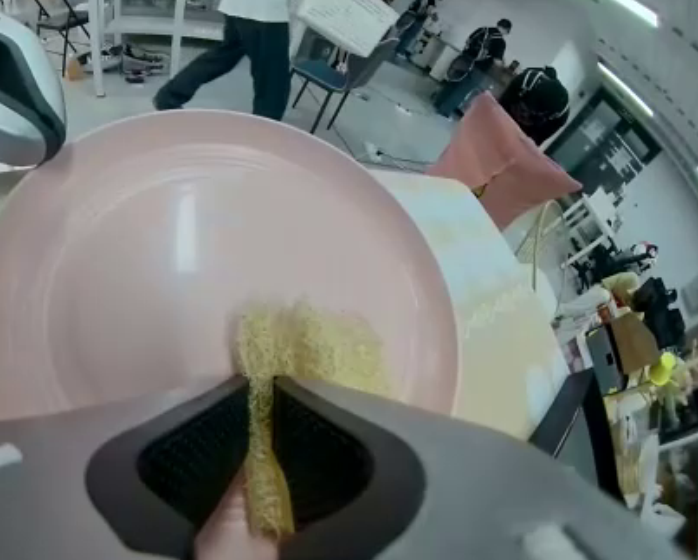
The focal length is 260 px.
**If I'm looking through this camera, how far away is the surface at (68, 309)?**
0.08 m

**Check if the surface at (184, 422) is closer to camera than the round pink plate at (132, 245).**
yes

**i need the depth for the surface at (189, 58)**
1.52 m

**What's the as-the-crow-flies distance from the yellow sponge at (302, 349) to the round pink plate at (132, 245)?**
0.11 m

